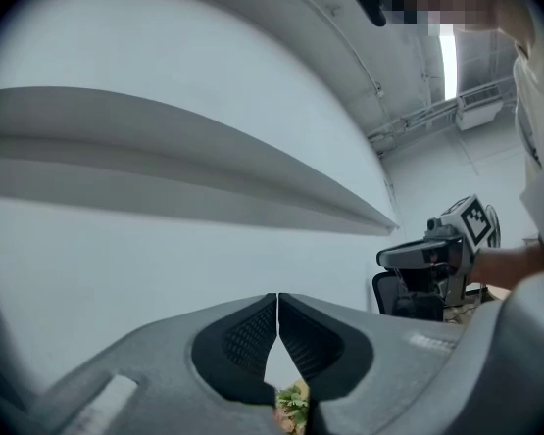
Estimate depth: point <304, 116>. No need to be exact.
Approximately 52cm
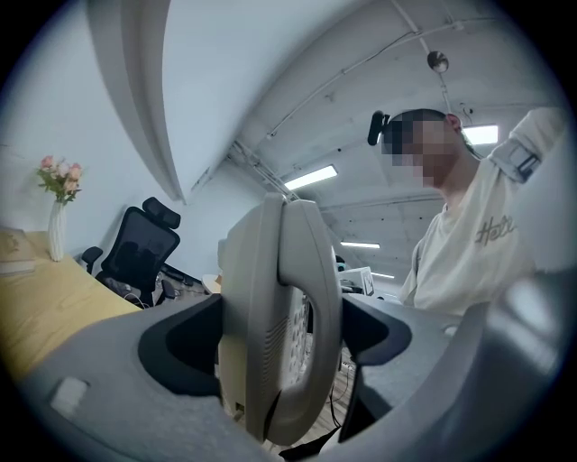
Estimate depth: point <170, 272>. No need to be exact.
Approximately 229cm
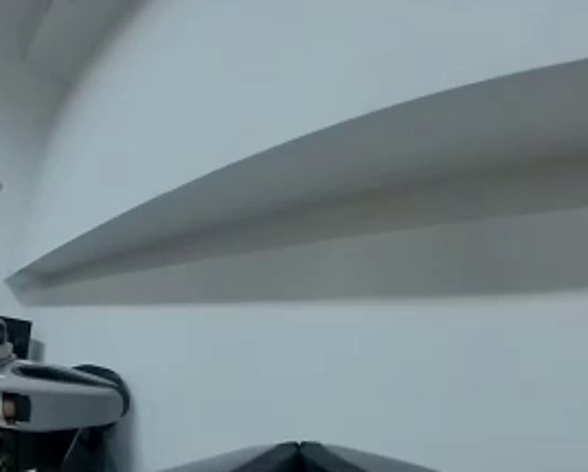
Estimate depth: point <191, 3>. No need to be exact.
Approximately 87cm
